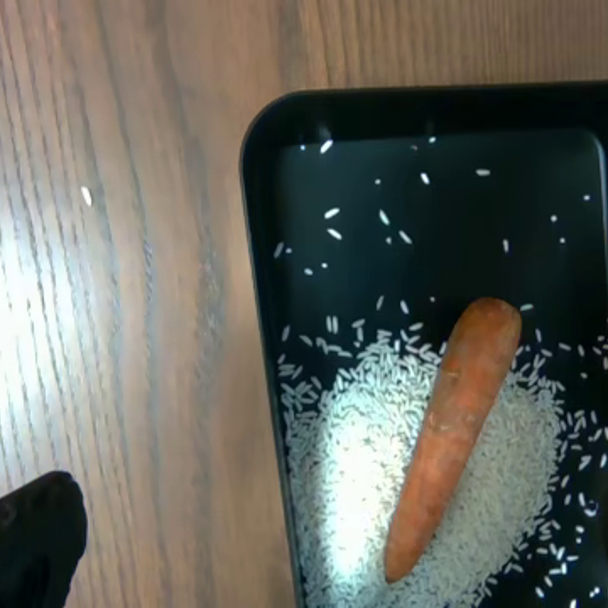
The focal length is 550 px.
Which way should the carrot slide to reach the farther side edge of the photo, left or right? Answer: Left.
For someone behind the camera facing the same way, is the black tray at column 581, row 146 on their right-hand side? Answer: Yes.
